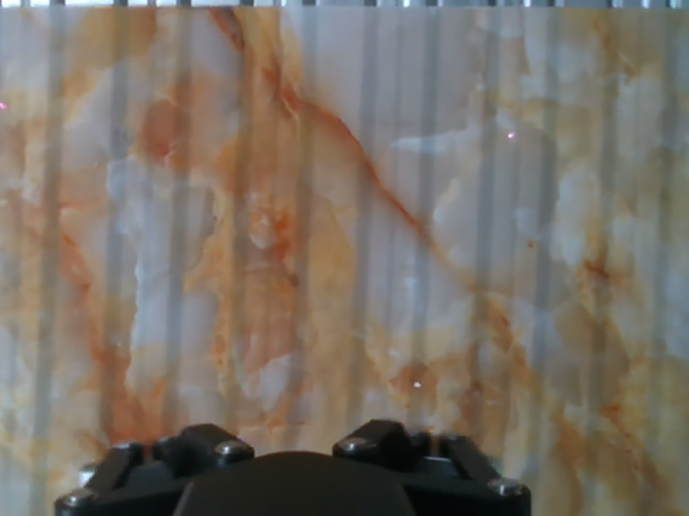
Q: If you measured straight from the point at (310,290) to the point at (9,139) with a ruler, what would you get in centimetres?
A: 21.4 centimetres.
Q: Looking at this photo, what's the depth of the point at (574,485) in centimetres?
A: 44.2 centimetres.
Q: Give me the direct distance from the point at (99,318) to the point at (284,371). [centimetres]
A: 12.3 centimetres.
Q: Distance of the point at (310,290) from the lens in centimetres?
A: 42.1 centimetres.
Q: Estimate depth: the point at (9,139). [centimetres]
A: 39.9 centimetres.
